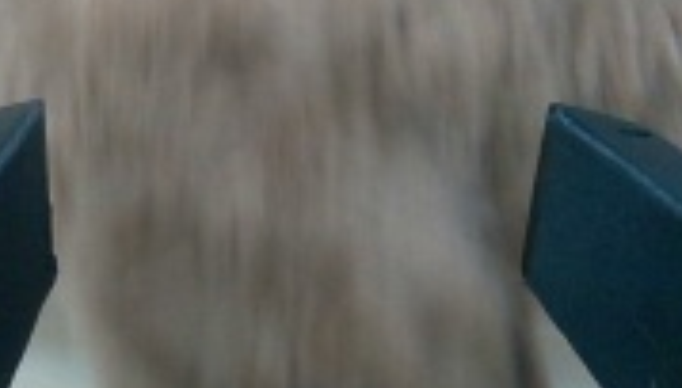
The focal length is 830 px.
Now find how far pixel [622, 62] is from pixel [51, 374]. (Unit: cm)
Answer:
Just about 14.6 centimetres.
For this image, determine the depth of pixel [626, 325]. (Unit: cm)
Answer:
Estimated at 9.3 centimetres.
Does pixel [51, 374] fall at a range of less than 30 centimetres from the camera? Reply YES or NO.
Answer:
YES
